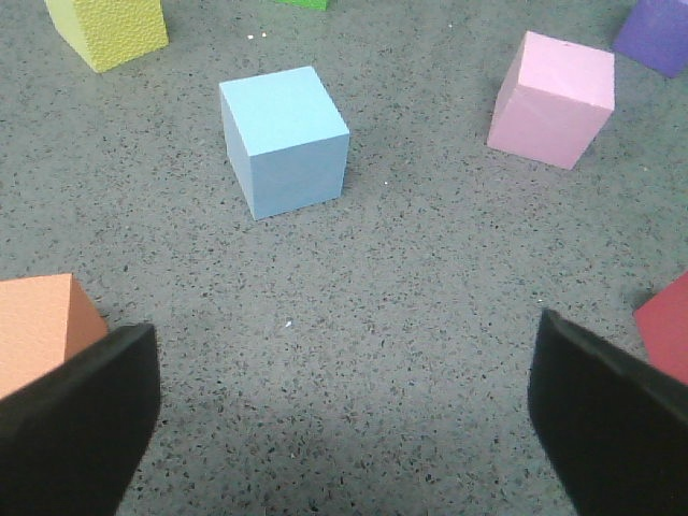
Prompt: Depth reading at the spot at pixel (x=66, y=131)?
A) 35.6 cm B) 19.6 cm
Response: A) 35.6 cm

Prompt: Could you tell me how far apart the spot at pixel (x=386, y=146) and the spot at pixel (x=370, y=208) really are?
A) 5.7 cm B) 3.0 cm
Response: A) 5.7 cm

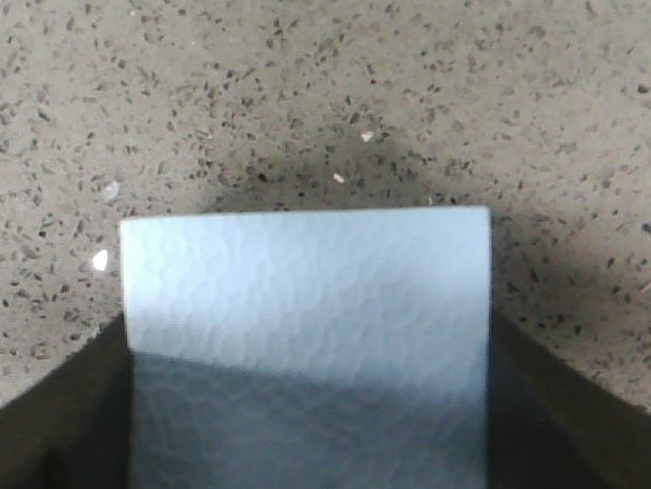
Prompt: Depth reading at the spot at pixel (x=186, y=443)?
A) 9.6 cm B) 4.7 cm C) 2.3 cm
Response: A) 9.6 cm

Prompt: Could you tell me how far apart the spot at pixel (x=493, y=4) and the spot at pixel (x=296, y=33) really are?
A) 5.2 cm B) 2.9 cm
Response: A) 5.2 cm

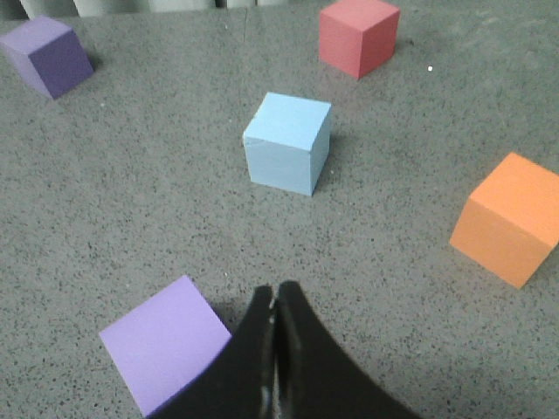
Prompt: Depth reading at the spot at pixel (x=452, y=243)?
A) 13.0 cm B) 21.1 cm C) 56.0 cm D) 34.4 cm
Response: D) 34.4 cm

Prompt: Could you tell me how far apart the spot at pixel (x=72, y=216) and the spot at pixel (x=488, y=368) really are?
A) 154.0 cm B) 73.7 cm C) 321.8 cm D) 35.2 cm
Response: D) 35.2 cm

